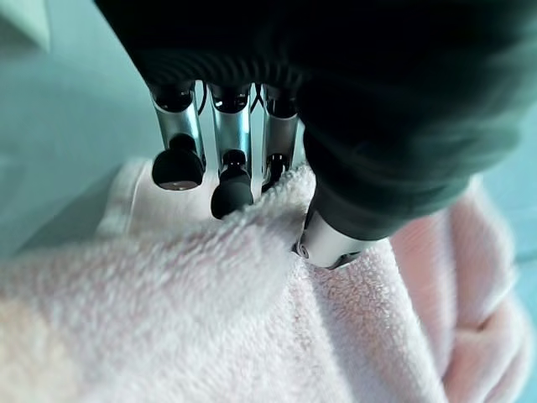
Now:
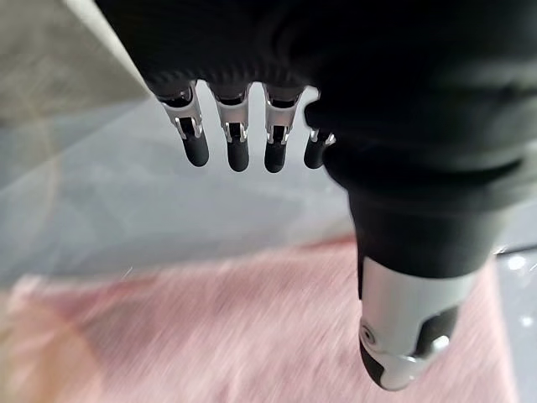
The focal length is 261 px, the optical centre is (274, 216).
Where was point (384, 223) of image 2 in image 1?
on the gripper
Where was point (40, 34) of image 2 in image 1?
out of view
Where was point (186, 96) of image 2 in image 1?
on the gripper
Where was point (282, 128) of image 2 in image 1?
moved
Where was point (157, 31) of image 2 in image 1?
on the gripper
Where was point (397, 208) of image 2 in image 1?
on the gripper
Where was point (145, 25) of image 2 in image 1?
on the gripper
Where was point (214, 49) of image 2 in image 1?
on the gripper
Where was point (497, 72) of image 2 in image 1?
on the gripper
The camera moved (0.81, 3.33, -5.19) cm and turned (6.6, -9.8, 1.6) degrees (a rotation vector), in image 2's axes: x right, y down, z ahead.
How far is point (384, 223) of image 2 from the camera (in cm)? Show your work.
Same point in image 1: it moves with the camera, so can't triangulate
Depth ≈ 6.8 cm
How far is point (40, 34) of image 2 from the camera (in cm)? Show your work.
Same point in image 1: out of view, so can't triangulate
Depth ≈ 15.5 cm
